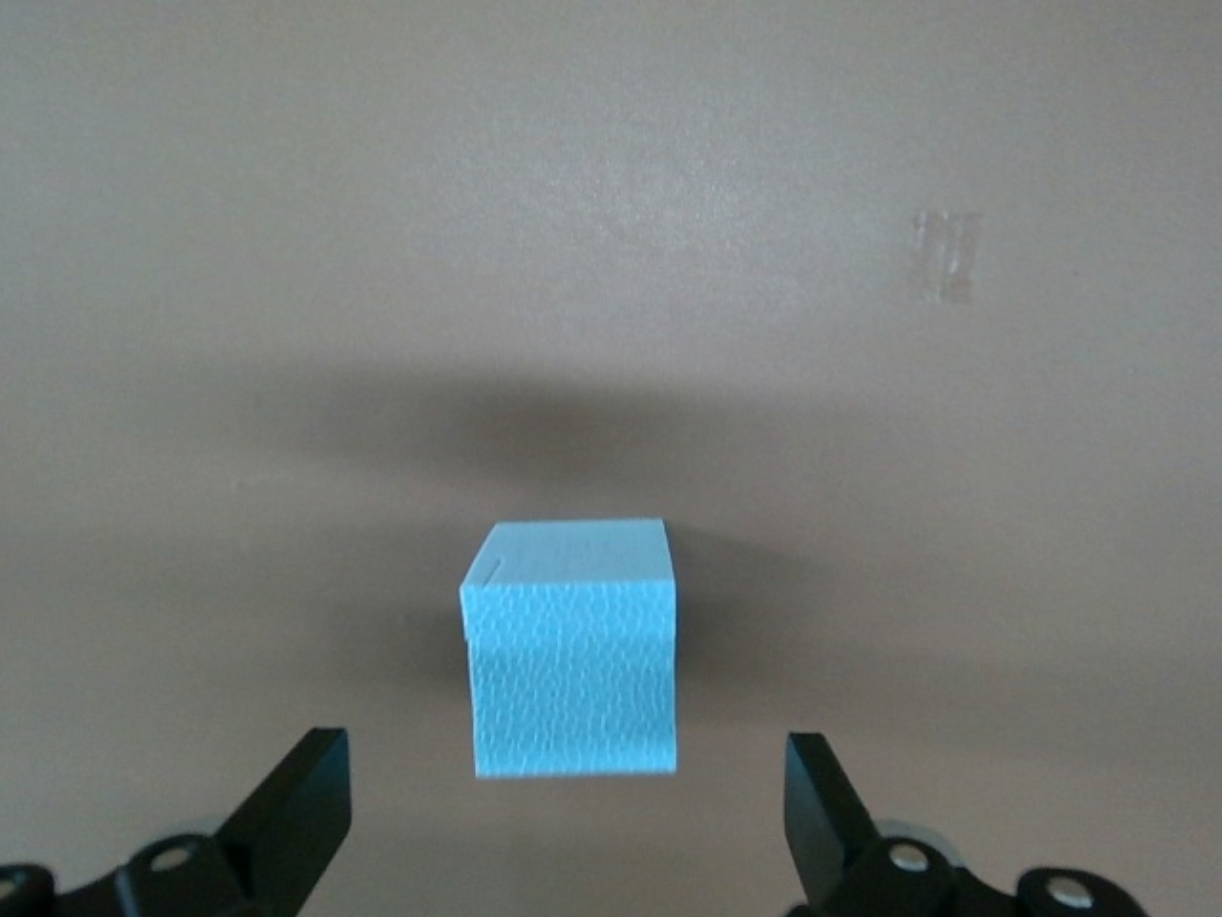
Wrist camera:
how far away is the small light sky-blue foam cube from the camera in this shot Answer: 0.205 metres
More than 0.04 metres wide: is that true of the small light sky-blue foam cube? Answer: Yep
